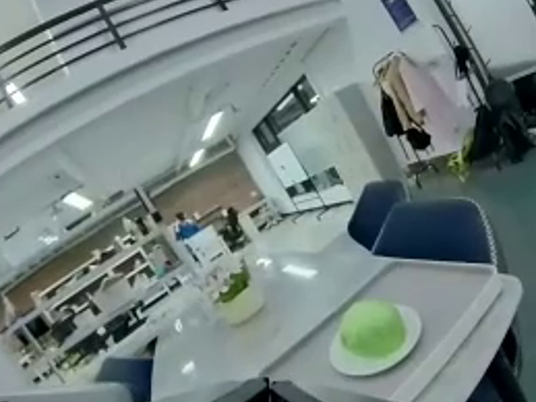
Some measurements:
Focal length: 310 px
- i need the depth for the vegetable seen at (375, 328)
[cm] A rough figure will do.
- 43 cm.
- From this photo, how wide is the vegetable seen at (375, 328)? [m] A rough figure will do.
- Something like 0.10 m.
